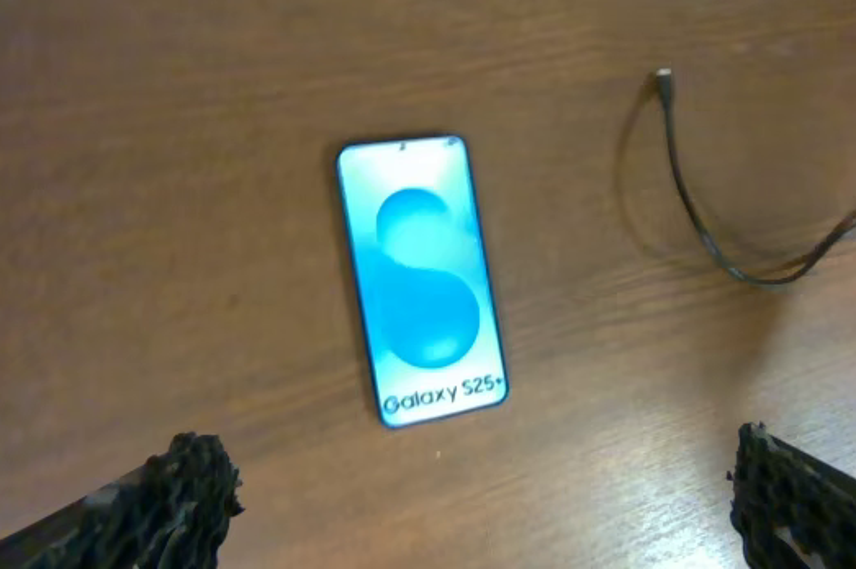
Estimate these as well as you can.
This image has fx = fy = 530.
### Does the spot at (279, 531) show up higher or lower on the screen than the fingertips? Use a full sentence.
The spot at (279, 531) is lower in the photo.

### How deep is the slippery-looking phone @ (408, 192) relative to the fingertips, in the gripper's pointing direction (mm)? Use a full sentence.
The axial distance from the jaws to the slippery-looking phone @ (408, 192) is 222 millimetres.

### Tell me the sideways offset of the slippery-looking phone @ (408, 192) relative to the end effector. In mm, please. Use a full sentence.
The lateral move that lines the hand up with the slippery-looking phone @ (408, 192) is 46 millimetres left.

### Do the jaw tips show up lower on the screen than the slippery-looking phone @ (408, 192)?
Yes.

